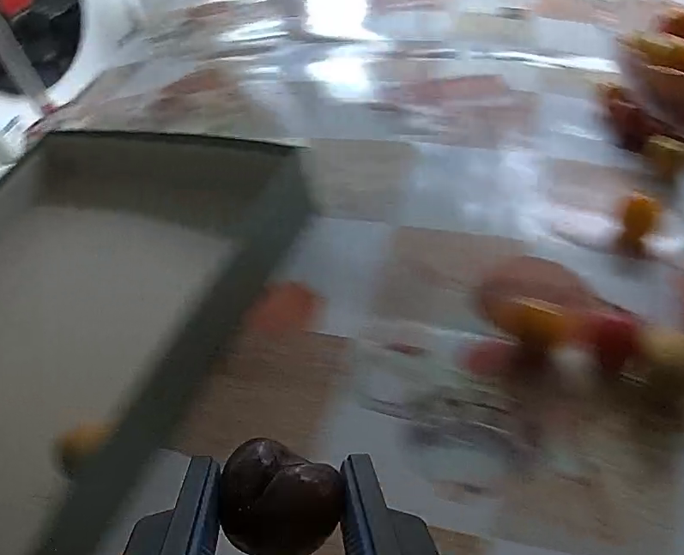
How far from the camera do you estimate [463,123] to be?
0.925 feet

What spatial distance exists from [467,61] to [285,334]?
0.232m

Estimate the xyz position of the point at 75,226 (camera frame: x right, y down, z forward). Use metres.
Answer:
(-0.156, -0.033, 0.284)

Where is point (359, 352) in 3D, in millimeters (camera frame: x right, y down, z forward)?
(7, 29, 201)

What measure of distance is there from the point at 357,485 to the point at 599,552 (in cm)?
10.0

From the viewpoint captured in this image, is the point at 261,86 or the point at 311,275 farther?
the point at 261,86

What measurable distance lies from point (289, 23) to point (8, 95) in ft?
3.902

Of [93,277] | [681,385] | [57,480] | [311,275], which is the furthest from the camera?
[93,277]

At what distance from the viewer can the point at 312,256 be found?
0.238 meters

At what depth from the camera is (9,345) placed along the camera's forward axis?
0.233m

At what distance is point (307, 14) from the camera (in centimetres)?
42.2

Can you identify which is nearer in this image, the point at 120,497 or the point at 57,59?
the point at 120,497

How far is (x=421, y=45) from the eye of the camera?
351 millimetres

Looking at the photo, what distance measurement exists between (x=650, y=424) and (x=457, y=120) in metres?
0.191

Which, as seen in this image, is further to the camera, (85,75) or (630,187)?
(85,75)

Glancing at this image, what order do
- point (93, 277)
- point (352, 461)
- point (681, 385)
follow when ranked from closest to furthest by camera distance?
point (352, 461) < point (681, 385) < point (93, 277)

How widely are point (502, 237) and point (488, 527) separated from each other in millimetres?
125

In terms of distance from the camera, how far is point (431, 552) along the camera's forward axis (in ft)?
0.263

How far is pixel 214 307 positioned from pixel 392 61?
234 mm

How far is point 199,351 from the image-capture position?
0.624ft

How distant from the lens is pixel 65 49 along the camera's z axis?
133.9 cm

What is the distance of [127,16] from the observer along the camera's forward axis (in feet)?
5.626

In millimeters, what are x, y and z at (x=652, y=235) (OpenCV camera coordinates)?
(143, -23, 213)
